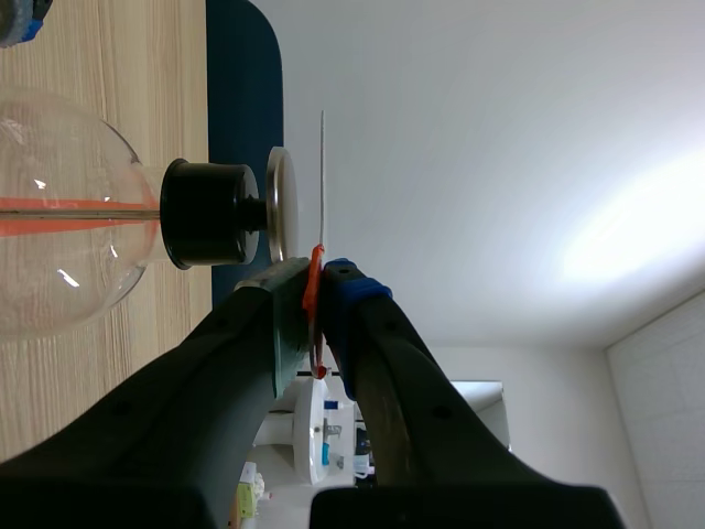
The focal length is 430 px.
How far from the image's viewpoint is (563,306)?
208.6 cm

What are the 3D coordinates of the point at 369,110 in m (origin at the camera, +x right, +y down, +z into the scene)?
(0.027, -0.385, 1.094)

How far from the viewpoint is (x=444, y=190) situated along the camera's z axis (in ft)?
4.451

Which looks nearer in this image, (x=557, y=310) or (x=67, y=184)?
(x=67, y=184)

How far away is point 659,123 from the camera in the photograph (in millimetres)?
1110

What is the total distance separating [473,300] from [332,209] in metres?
0.937

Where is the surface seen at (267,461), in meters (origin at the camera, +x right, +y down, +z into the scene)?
(-0.483, 1.048, 2.251)

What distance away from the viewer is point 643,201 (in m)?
1.380

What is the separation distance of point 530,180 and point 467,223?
0.273 meters

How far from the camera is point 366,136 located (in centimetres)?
116.8

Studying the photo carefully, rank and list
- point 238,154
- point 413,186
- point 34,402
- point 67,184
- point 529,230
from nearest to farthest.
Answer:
point 67,184, point 34,402, point 238,154, point 413,186, point 529,230

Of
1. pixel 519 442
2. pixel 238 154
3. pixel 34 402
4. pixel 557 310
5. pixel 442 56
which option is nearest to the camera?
pixel 34 402

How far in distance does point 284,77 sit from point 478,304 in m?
1.457

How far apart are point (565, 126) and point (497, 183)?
0.260 m

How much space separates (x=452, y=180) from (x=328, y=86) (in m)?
0.490

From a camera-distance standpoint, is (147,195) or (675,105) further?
(675,105)

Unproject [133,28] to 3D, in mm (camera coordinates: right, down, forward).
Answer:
(-178, -185, 335)

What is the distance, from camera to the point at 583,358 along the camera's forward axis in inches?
101.26

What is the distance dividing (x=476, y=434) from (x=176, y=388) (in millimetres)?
47

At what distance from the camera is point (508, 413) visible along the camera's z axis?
2.452m

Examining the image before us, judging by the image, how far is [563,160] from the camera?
48.60 inches

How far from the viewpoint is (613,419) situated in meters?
2.414
